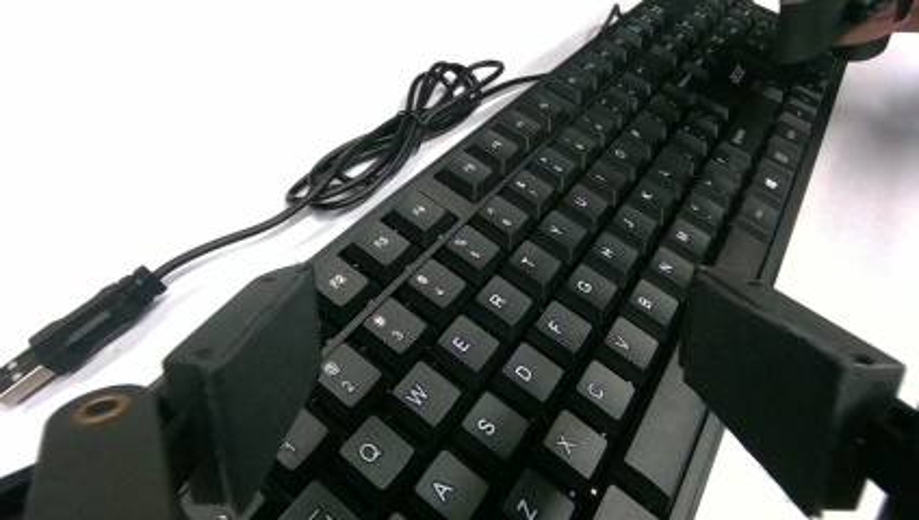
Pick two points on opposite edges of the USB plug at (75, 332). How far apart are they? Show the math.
True size ≈ 1.3 cm
Edges: (66, 318), (90, 356)
Apparent size = √((90 - 66)² + (356 - 318)²) = 45 px
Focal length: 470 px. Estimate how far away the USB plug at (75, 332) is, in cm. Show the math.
Depth = focal length × true size / apparent size = 470 × 1.3 / 45 = 13.6 cm
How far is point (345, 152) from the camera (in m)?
0.19
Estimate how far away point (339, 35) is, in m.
0.26
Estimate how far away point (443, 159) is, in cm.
18.1
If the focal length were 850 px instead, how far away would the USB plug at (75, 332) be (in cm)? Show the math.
Depth = focal length × true size / apparent size = 850 × 1.3 / 45 = 24.6 cm
